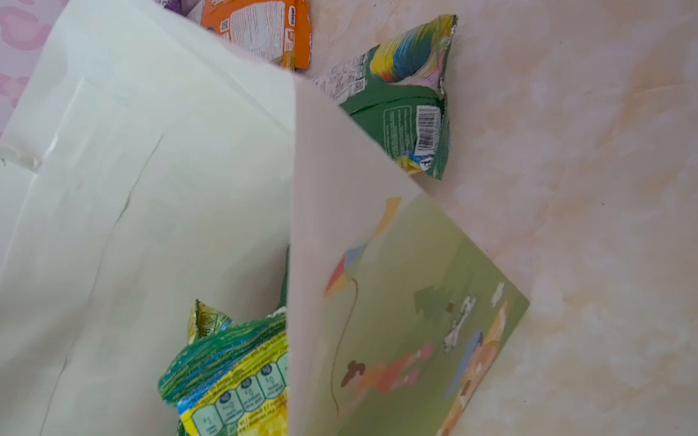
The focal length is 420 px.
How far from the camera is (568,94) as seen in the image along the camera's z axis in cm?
33.5

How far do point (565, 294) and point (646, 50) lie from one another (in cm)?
15.8

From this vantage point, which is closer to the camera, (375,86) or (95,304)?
(95,304)

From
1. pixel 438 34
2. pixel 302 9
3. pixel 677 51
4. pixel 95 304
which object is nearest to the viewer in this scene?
pixel 95 304

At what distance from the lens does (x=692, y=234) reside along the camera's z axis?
0.281 metres

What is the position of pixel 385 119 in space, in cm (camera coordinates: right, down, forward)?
(2.5, -6.8, 34.3)

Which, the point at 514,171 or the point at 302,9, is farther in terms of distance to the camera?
the point at 302,9

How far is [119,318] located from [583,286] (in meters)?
0.280

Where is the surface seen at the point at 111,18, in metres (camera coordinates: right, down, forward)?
(-0.081, -0.063, 0.141)

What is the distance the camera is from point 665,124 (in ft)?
0.999

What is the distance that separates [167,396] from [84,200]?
0.088m

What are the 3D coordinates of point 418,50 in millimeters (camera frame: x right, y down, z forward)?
(51, -121, 364)

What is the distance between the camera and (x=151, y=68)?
0.502 feet

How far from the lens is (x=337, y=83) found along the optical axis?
38.4 cm

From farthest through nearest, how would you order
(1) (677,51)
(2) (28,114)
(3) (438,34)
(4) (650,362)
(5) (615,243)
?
(3) (438,34), (1) (677,51), (5) (615,243), (4) (650,362), (2) (28,114)

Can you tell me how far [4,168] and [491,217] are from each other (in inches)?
11.70

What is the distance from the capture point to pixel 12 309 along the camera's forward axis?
0.155m

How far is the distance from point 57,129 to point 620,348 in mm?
318

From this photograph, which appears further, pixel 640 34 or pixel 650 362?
pixel 640 34

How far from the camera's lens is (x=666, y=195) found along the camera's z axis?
0.292 metres

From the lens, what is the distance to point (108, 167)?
0.552 feet

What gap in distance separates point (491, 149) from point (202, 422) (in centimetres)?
28.5

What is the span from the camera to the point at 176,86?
16.0 centimetres
